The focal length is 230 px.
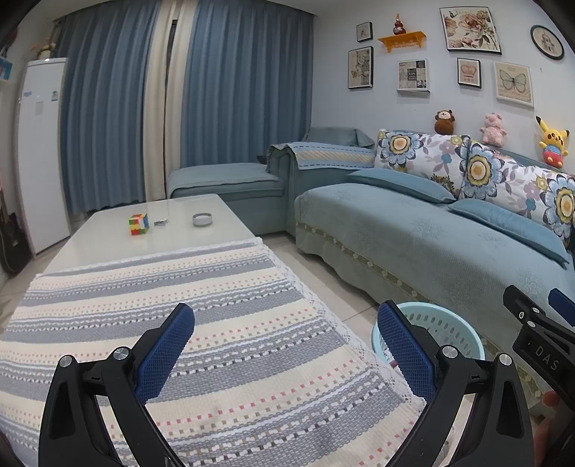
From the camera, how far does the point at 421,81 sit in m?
1.244

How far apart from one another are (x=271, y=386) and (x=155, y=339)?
217 mm

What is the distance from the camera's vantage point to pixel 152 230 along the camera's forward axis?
0.683 meters

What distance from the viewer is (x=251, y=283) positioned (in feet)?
1.440

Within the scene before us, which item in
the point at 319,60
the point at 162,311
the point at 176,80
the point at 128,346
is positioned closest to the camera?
the point at 128,346

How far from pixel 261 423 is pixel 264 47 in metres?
2.885

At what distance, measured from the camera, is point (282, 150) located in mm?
1431

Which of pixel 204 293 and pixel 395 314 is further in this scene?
pixel 204 293

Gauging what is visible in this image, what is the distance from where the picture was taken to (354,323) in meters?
0.869

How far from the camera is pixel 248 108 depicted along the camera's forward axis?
85.30 inches

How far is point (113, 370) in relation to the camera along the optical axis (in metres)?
0.048

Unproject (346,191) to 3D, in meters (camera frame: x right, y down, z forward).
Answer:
(0.305, -0.221, 1.154)

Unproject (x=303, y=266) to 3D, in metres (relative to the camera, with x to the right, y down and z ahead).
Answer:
(0.089, 0.184, 1.291)

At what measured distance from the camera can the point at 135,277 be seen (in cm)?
42.5

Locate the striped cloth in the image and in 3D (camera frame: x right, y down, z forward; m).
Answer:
(199, 313), at (-0.147, 0.132, 0.348)

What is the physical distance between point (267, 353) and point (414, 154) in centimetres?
138.7

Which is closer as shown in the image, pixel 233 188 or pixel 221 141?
pixel 233 188

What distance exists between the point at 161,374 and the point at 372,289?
98.5cm
